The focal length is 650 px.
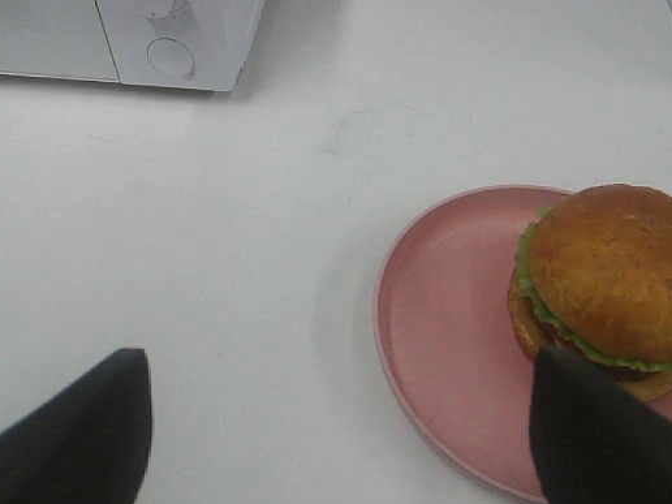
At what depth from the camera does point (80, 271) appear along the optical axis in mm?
427

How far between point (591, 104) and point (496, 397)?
29.0 centimetres

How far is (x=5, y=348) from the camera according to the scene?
15.47 inches

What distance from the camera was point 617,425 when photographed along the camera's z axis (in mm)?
92

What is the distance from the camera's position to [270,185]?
0.475 meters

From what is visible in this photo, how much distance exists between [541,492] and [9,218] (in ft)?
1.240

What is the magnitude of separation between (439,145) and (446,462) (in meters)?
0.248

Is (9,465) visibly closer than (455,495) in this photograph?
Yes

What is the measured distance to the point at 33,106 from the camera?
0.526 metres

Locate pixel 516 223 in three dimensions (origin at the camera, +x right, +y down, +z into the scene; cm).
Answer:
(12.1, -1.9, 43.4)

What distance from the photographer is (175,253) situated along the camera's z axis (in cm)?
43.6

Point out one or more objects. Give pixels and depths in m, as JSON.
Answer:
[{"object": "pink plate", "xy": [447, 328], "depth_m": 0.392}, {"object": "burger", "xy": [623, 280], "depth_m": 0.306}]

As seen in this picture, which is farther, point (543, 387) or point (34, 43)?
point (34, 43)

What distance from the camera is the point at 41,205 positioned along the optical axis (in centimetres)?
46.2

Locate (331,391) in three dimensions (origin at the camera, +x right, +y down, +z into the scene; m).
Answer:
(-0.003, 0.080, 0.376)

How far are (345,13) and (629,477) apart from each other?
0.584 meters

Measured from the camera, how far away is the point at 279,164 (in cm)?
48.8

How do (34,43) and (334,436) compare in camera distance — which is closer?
(334,436)
